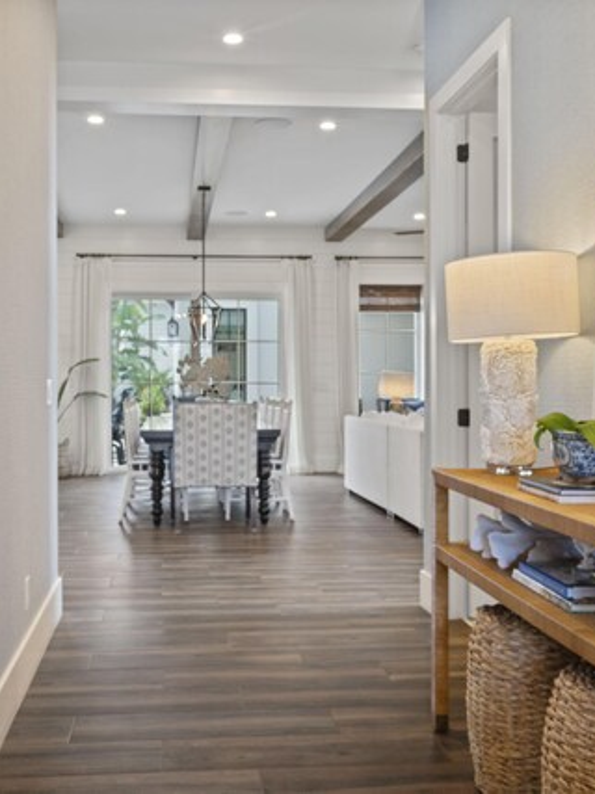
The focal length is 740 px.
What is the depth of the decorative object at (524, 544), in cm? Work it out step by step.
Edges: (476, 516), (579, 557)
Actual size ≈ 30.7 cm
Size in the image = √((579 - 476)² + (557 - 516)²) = 111 px
Distance = focal length · actual size / size in the image = 740 · 30.7 / 111 = 204.7 cm
